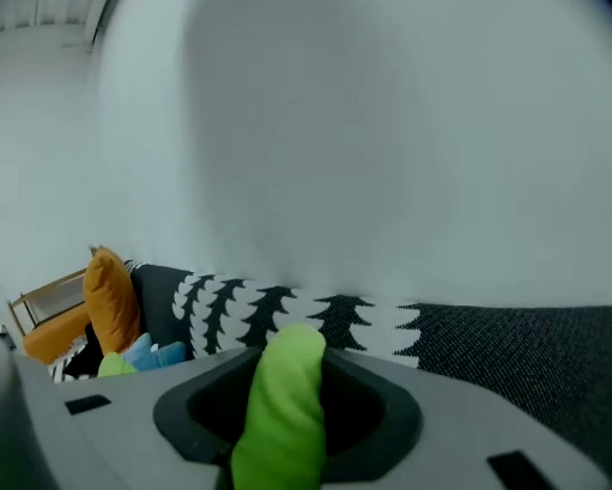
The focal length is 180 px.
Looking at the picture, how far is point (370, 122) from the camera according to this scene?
0.461ft

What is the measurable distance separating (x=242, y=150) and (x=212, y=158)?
0.065 m

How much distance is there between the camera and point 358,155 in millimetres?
154

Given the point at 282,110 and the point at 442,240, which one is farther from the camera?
the point at 282,110

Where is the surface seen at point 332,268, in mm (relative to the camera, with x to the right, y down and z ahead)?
(29, 26, 195)

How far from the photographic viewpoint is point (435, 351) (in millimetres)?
114

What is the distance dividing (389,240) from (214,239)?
26.2cm

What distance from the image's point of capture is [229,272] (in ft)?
0.944

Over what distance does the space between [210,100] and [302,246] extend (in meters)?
0.259

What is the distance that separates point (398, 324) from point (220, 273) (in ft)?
0.933

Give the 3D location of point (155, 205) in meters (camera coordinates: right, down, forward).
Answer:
(-0.399, -0.114, 0.387)

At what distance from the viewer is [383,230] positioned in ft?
0.528

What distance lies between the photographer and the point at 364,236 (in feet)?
0.560

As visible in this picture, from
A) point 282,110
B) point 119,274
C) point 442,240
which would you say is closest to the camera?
point 442,240

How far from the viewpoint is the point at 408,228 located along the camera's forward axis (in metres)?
0.150

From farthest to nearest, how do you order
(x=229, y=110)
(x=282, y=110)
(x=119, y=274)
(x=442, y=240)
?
(x=119, y=274), (x=229, y=110), (x=282, y=110), (x=442, y=240)

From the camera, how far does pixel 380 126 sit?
0.453ft

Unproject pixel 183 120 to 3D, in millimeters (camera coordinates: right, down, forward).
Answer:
(-212, -230, 250)

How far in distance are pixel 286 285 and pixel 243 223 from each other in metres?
0.105

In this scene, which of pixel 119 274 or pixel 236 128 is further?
pixel 119 274

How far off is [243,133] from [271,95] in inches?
2.28

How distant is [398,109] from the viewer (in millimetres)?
127

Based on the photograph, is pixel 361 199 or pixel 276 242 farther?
pixel 276 242
